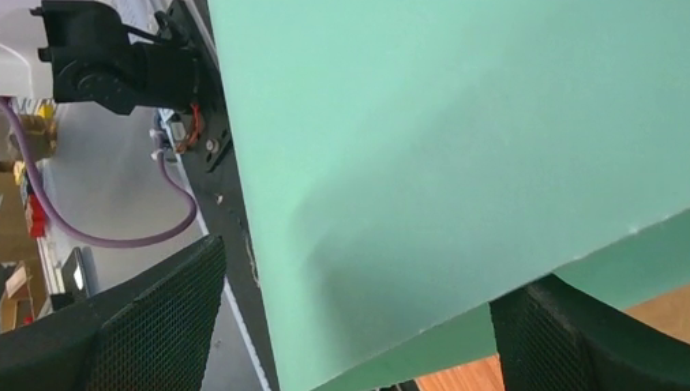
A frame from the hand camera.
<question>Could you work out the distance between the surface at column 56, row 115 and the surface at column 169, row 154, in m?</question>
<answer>around 0.403 m</answer>
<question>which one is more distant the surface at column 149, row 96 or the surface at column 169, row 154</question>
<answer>the surface at column 169, row 154</answer>
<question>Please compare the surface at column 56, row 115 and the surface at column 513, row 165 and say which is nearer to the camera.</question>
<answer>the surface at column 513, row 165</answer>
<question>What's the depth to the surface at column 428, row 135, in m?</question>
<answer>around 0.135 m</answer>
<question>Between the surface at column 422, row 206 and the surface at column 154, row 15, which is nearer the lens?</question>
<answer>the surface at column 422, row 206</answer>
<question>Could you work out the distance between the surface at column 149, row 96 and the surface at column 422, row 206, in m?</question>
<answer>around 0.480 m</answer>
